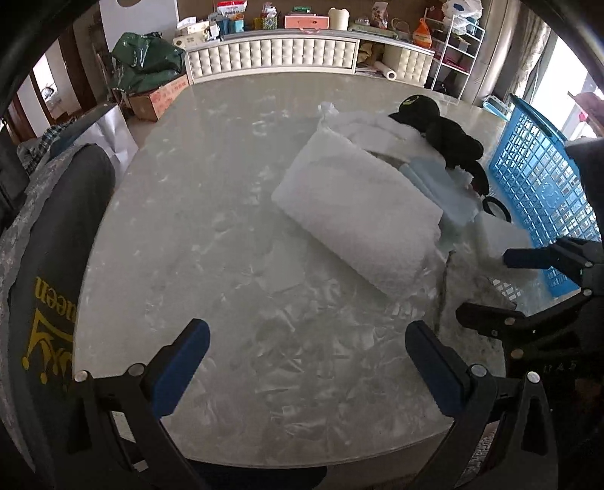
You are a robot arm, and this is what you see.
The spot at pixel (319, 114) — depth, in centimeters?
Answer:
27.9
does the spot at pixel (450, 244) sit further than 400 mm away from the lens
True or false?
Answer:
False.
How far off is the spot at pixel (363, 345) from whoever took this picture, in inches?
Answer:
5.8
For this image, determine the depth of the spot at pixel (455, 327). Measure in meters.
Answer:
0.142
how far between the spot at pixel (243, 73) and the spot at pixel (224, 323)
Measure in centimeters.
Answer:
161.2
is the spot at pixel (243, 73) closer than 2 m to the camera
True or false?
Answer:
True.
